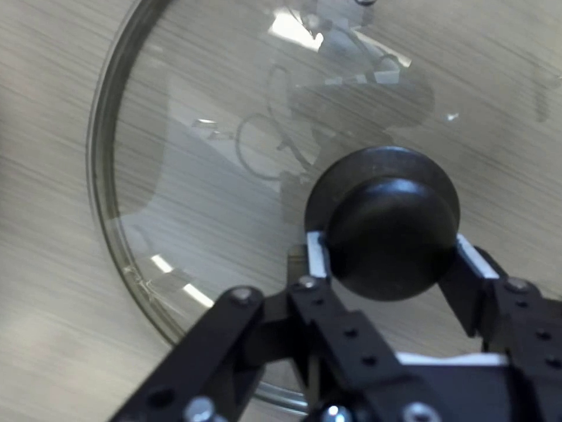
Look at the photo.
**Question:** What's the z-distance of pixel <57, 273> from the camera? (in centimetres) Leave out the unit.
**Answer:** 22.9

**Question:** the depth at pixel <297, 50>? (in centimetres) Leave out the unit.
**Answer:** 18.2

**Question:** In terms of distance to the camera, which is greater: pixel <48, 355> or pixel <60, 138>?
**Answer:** pixel <48, 355>

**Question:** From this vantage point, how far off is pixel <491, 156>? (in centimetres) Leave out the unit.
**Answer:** 19.0

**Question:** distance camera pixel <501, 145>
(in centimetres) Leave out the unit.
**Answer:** 18.7

